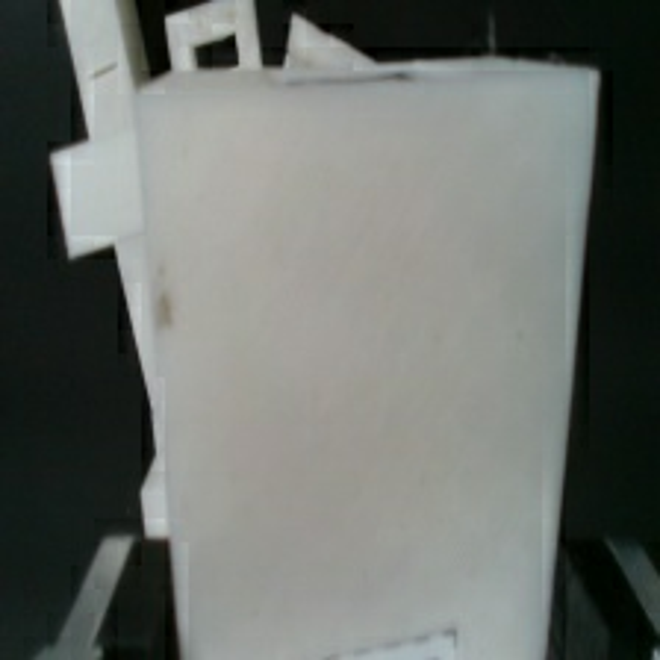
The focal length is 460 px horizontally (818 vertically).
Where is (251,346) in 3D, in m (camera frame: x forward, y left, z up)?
(0.066, 0.012, -0.002)

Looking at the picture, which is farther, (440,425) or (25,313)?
(25,313)

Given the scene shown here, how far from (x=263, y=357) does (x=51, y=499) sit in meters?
0.222

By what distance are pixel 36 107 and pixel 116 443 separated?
0.096m

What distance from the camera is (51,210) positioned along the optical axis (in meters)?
0.216

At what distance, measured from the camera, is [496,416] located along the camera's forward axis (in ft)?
0.233

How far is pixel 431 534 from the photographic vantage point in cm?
7.2

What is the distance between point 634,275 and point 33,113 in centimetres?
30.3

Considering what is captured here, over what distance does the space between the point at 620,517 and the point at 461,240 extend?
0.267 meters

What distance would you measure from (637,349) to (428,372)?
24.6 centimetres

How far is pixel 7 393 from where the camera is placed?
227 mm

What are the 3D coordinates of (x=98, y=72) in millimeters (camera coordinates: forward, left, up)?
(190, 96, 58)

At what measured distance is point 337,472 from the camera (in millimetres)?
70

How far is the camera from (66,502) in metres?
0.238

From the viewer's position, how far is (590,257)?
0.249 metres

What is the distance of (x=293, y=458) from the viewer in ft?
0.227

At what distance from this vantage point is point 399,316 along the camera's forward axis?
0.067 m

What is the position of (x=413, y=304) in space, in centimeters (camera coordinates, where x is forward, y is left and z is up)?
(6.7, -1.1, 0.2)

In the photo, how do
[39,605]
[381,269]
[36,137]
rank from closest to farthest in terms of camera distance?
[381,269] → [36,137] → [39,605]

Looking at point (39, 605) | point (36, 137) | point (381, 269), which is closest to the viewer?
point (381, 269)

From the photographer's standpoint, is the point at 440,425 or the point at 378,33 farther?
the point at 378,33

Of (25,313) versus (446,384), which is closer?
(446,384)

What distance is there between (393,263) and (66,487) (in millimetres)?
230
